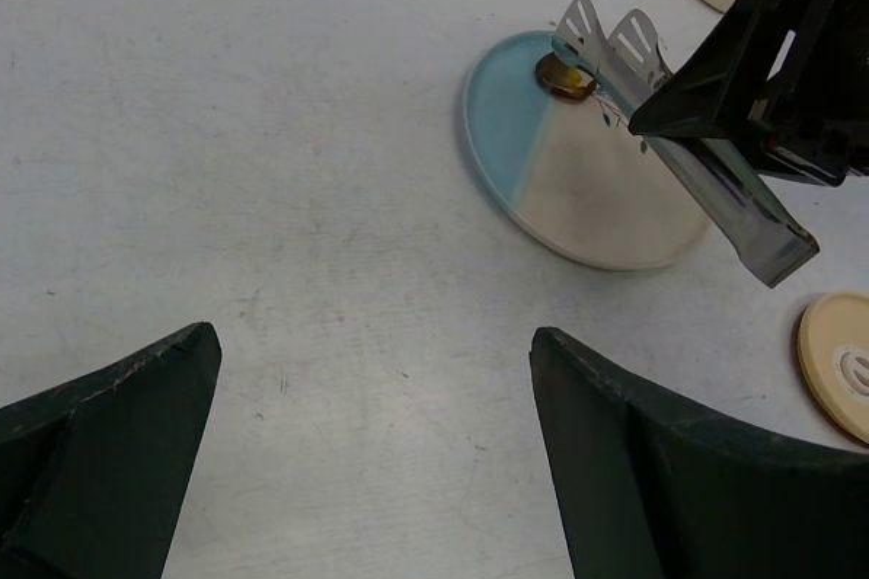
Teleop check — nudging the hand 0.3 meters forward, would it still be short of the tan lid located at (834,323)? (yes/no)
no
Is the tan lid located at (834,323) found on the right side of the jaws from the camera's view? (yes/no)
yes
